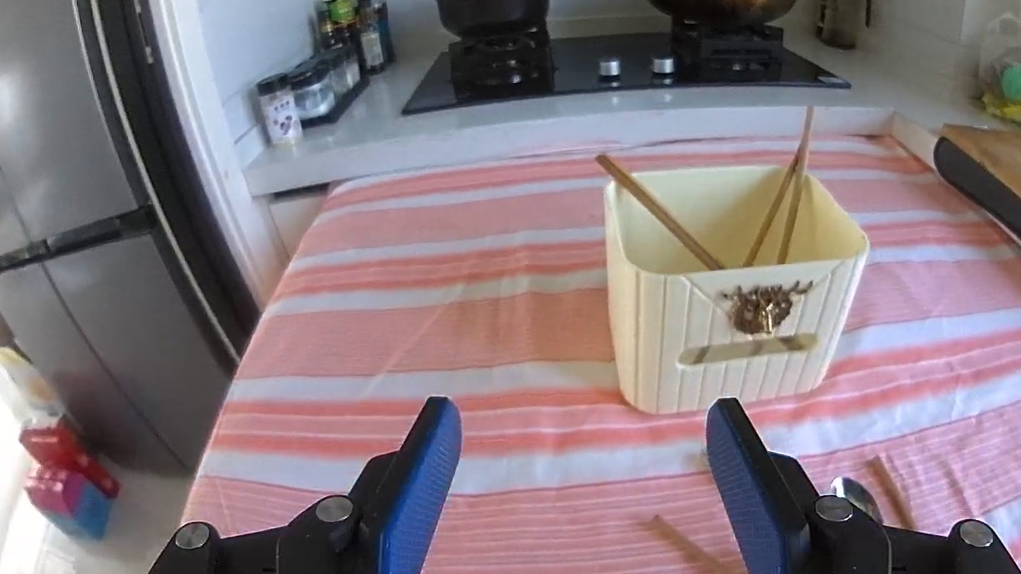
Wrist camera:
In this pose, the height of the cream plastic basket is 12 centimetres.
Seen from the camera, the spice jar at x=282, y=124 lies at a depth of 67 centimetres.
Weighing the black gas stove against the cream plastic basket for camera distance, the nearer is the cream plastic basket.
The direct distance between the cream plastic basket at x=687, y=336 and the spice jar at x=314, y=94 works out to 73 centimetres.
